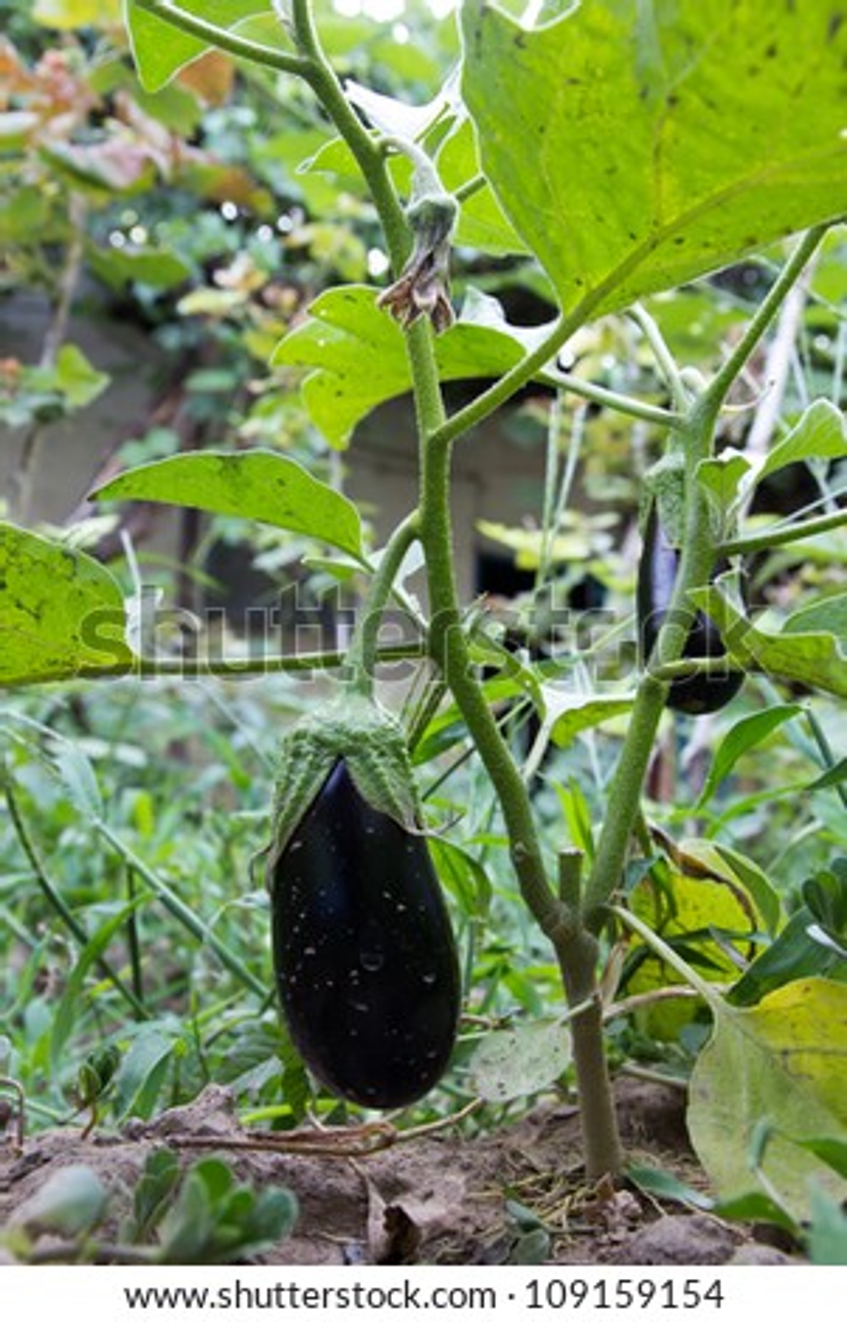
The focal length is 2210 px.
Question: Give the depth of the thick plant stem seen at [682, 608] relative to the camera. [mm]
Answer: 909 millimeters

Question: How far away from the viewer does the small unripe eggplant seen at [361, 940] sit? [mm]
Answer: 828 millimeters

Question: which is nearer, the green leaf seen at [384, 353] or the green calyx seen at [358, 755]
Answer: the green calyx

